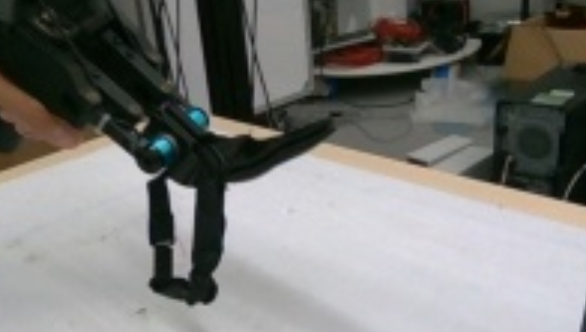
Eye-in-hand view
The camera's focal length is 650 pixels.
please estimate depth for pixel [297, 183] ~551 millimetres.
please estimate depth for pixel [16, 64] ~298 millimetres.
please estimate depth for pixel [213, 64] ~1515 millimetres.
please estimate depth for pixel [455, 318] ~362 millimetres.
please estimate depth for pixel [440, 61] ~2972 millimetres.
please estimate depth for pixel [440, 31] ~3195 millimetres.
